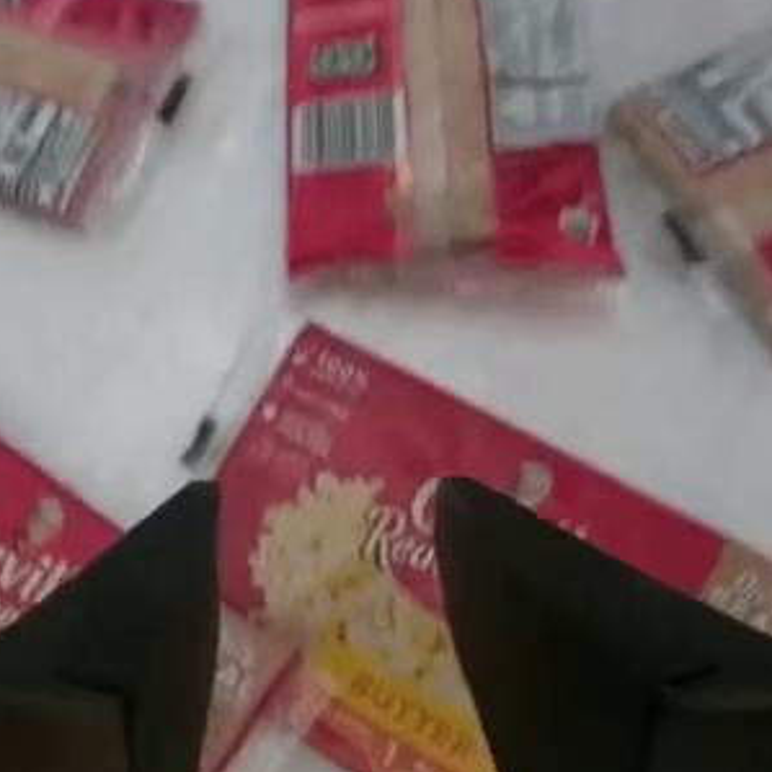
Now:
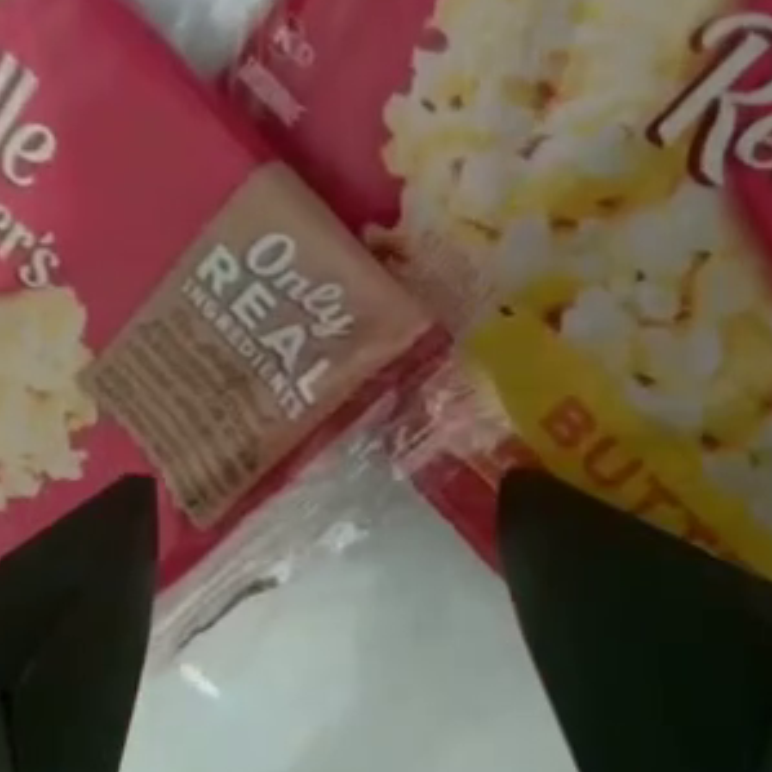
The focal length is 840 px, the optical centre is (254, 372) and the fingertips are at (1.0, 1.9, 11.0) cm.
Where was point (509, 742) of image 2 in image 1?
out of view
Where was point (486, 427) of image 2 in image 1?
[324, 696]
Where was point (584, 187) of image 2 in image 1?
[340, 577]
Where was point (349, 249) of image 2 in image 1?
[249, 623]
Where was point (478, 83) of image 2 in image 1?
[288, 544]
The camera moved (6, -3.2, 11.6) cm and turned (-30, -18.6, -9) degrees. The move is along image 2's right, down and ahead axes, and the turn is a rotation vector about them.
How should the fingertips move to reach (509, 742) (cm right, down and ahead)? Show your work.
Same point in image 1: out of view, so can't triangulate
Estimated depth ≈ 11.8 cm
Right of the camera = (x − centre x) × depth ÷ focal length = (509 − 254) × 11.8 ÷ 840 = 3.6 cm
Down from the camera = (y − centre y) × depth ÷ focal length = (742 − 372) × 11.8 ÷ 840 = 5.2 cm
From the fingertips = (right, down, depth) − fingertips = (3.6, 5.2, 11.8) − (1.0, 1.9, 11.0) = (2.6, 3.3, 0.8) cm
Would closing now pinch that exact spot? no
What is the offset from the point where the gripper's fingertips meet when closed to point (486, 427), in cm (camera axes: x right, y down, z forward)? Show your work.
Same point in image 1: (324, 696)
Lens distortion: small
Corrected for the turn = (324, 696) rotated by (30, 18.6, 9) degrees = (589, 274)
Parallax in y = 274 − 427 = -153 px
Pixels from centre = 274 − 372 = -98 px
Depth = (focal length × move down − pixels from centre × move ahead) ÷ parallax = (840 × (-3.2) − (-98) × 11.6) ÷ (-153) = (-2688 − (-1136.8)) ÷ (-153) = -1551.2 ÷ (-153) = 10.1 cm
Right of the camera = (x − centre x) × depth ÷ focal length = (486 − 254) × 10.1 ÷ 840 = 2.8 cm
Down from the camera = (y − centre y) × depth ÷ focal length = (427 − 372) × 10.1 ÷ 840 = 0.7 cm
From the fingertips = (right, down, depth) − fingertips = (2.8, 0.7, 10.1) − (1.0, 1.9, 11.0) = (1.8, -1.2, -0.9) cm
Would closing now pinch that exact spot? maybe
